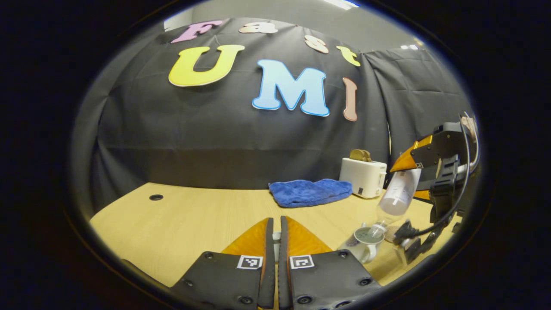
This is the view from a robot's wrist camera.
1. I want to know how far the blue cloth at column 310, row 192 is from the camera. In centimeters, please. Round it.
56 cm
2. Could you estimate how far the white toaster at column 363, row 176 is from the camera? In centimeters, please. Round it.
53 cm
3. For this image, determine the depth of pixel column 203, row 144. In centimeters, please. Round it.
52 cm
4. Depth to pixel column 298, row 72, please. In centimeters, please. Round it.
59 cm
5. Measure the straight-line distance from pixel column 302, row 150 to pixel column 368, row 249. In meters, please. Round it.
0.56 m
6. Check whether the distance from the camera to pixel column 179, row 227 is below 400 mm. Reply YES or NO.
YES
